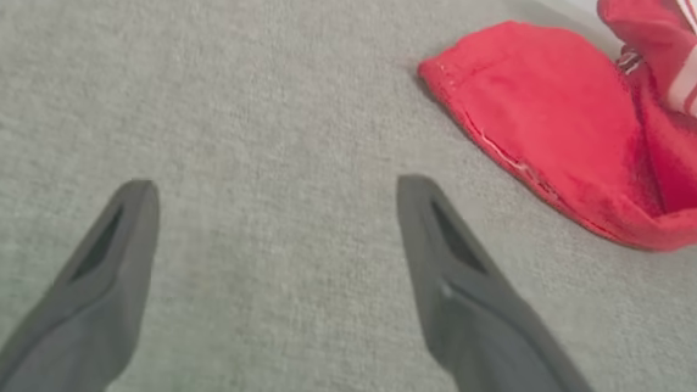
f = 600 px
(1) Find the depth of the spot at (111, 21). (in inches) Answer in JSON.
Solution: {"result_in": 7.7}
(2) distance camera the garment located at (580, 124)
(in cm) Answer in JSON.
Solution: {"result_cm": 28.6}
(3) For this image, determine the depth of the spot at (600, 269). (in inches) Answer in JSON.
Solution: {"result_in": 10.2}
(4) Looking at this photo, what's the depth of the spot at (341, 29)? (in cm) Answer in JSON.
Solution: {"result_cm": 25.7}
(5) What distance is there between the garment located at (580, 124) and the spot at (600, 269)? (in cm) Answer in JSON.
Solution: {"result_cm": 6.7}
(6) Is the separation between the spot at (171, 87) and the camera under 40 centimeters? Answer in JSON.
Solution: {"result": true}
